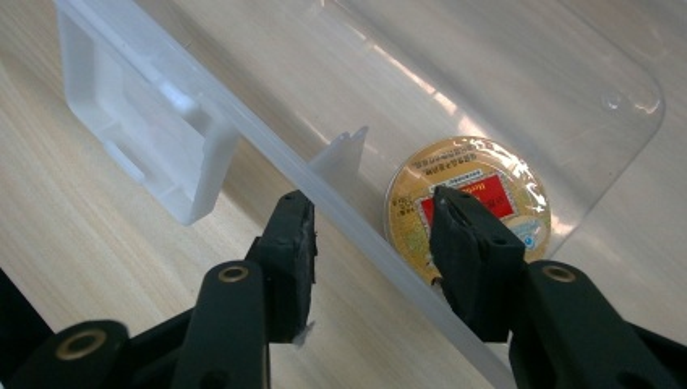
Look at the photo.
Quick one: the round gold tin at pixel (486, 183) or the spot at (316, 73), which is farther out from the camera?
the spot at (316, 73)

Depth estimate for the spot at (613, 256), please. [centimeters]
about 17.3 cm

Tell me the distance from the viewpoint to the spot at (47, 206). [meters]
about 0.175 m

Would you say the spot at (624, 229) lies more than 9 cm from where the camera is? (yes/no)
yes

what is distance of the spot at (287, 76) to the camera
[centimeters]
about 18.8 cm

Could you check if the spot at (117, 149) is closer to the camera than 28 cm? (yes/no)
yes

